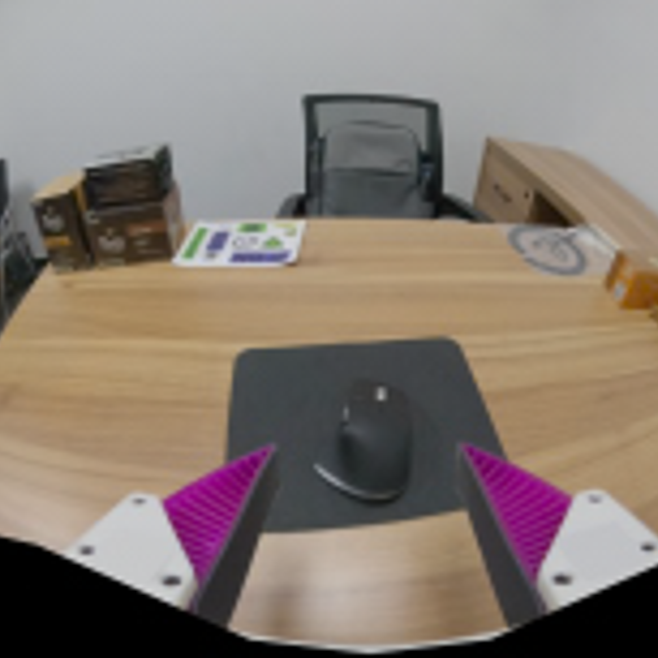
<question>Could you estimate how far the surface at <70, 191> is from the camera? Report lengths in mm. Roughly is fine. Just the number.</question>
<answer>441</answer>
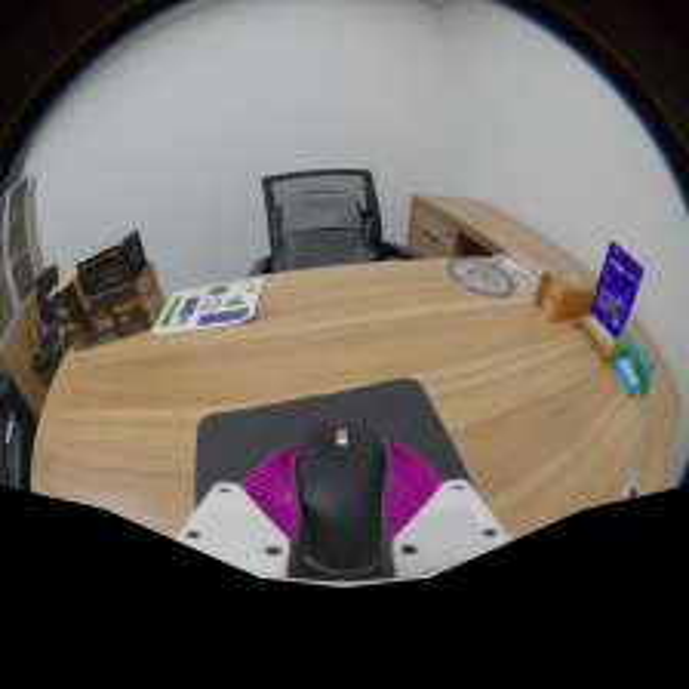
<question>Could you estimate how far the surface at <475, 321> is from the camera? Report lengths in mm. Roughly is fine. Just the number.</question>
<answer>395</answer>
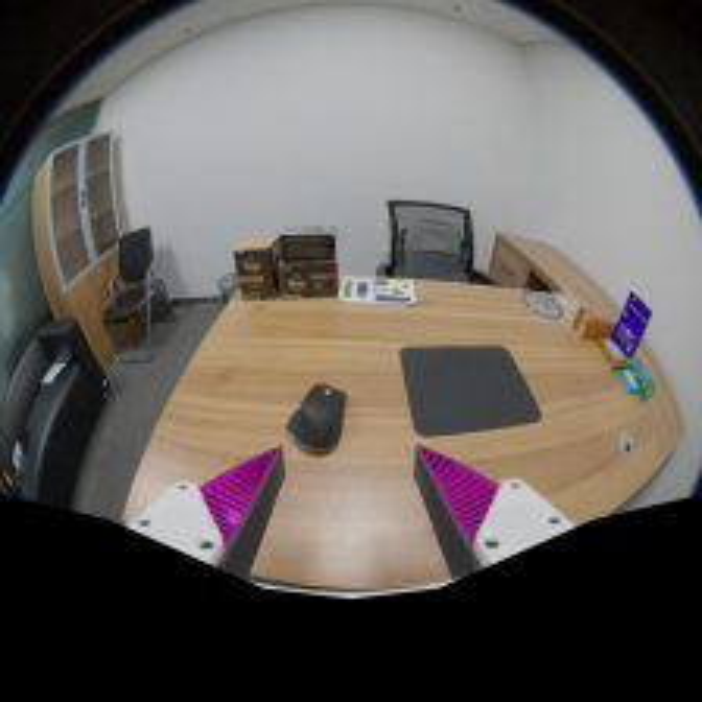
<question>Could you estimate how far the surface at <518, 173> is from the camera? Report lengths in mm. Roughly is fine. Just the number.</question>
<answer>1343</answer>
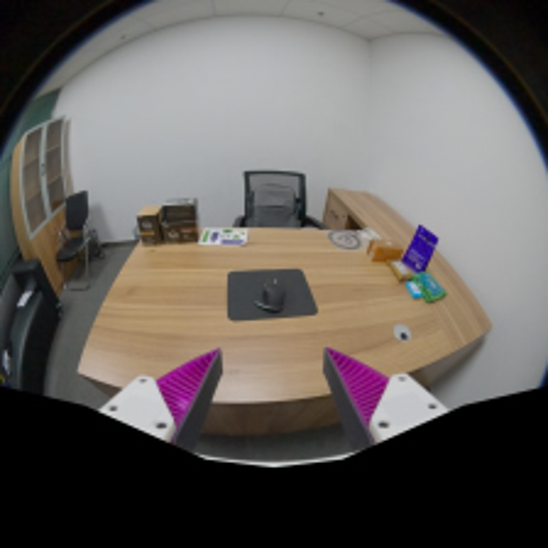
<question>Could you estimate how far the surface at <309, 167> is from the camera? Report lengths in mm. Roughly is fine. Just the number.</question>
<answer>1840</answer>
